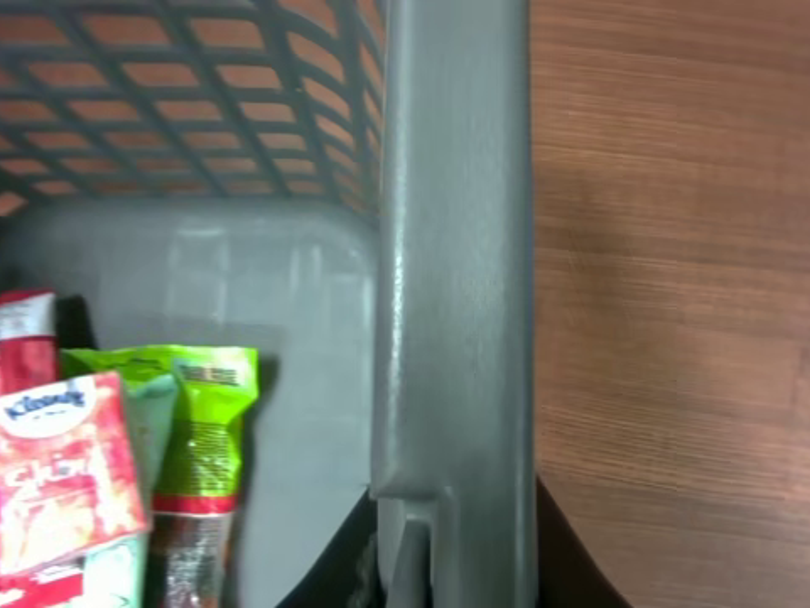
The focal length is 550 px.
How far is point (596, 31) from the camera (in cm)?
36.9
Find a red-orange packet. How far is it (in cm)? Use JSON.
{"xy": [68, 509], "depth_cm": 23.1}
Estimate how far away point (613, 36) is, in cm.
36.9
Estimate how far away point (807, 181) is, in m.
0.356
